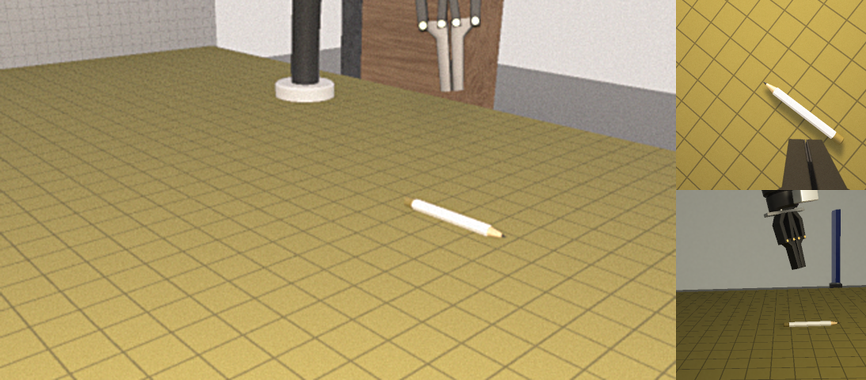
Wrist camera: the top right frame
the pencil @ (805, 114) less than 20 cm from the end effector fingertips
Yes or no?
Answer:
yes
